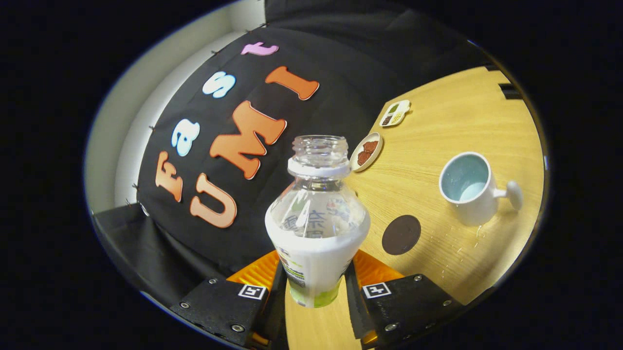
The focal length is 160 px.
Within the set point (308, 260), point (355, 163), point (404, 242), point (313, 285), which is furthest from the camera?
point (355, 163)

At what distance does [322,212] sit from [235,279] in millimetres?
82

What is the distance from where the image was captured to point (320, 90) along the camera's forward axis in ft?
2.452

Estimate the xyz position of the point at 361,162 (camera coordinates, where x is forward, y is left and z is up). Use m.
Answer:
(0.662, -0.196, 0.095)

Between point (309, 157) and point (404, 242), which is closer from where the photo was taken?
point (309, 157)

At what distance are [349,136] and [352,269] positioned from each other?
78.8 cm

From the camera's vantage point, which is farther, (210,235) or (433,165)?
(210,235)

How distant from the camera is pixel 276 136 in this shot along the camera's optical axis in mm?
736

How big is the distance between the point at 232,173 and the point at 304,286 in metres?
0.763

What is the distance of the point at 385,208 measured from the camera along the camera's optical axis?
402mm

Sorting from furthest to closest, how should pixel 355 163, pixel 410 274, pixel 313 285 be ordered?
pixel 355 163
pixel 410 274
pixel 313 285

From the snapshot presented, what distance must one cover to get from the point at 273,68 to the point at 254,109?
35.2 cm

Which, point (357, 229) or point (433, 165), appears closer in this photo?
point (357, 229)

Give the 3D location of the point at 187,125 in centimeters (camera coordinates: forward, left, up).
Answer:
(65.3, 75.9, 38.1)

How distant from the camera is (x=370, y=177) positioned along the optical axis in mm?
557

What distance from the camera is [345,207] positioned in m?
0.082

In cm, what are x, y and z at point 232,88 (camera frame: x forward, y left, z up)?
(67.1, 47.4, 60.9)

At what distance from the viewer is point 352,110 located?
786 millimetres

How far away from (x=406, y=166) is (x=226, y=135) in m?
0.805

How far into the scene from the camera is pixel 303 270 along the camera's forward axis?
8.4cm

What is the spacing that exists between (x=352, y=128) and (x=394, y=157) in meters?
0.389

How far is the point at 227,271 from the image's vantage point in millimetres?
745

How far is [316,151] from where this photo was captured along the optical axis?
0.077m
